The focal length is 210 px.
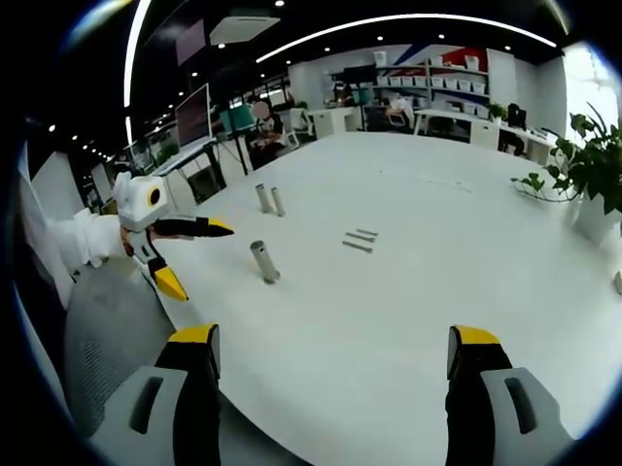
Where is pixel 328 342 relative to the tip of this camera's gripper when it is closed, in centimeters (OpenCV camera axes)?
(0.1, 5.2, 7.9)

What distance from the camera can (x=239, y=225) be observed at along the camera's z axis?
435 millimetres

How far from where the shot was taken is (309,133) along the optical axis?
3.335m

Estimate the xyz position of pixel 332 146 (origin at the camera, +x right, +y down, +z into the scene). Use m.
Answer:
(0.043, -0.412, 0.865)

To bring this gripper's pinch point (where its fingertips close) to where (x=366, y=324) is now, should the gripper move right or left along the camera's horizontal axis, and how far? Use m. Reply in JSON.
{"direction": "right", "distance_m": 0.045}

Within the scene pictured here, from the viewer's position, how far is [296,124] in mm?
3061

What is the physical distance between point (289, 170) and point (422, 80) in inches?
199.50

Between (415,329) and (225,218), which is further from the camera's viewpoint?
(225,218)

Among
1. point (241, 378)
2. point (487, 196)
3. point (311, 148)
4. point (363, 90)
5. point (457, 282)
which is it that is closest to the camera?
point (241, 378)

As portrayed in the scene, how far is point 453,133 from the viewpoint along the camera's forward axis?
3.009 meters

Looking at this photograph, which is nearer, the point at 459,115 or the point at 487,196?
the point at 487,196

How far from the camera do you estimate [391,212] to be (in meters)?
0.381

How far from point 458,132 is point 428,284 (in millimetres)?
4171

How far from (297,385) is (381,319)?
11.7 cm

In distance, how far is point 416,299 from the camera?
0.226 meters

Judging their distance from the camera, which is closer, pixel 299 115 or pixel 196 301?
pixel 196 301

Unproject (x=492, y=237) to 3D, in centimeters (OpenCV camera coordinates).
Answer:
(29.9, 0.0, 27.5)

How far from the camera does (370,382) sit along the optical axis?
0.161m

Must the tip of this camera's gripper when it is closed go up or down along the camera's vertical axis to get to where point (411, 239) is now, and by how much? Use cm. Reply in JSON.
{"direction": "up", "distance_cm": 5.9}

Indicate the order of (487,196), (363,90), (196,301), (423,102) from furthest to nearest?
1. (423,102)
2. (363,90)
3. (487,196)
4. (196,301)

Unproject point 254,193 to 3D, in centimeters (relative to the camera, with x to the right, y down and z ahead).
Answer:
(-20.0, -12.7, 56.5)

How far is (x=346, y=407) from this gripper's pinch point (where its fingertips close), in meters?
0.100

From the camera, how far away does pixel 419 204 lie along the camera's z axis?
388mm

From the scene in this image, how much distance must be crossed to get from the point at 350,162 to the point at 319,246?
0.411 m

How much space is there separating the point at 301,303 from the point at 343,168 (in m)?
0.473

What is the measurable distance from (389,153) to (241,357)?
738mm

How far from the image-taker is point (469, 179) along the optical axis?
45.4 centimetres
